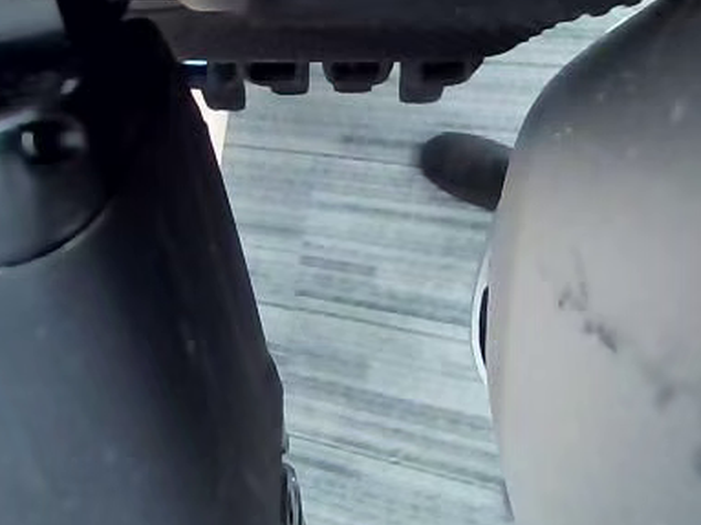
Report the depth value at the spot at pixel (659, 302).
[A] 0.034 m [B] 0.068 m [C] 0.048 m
B
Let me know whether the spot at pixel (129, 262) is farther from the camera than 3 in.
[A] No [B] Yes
A
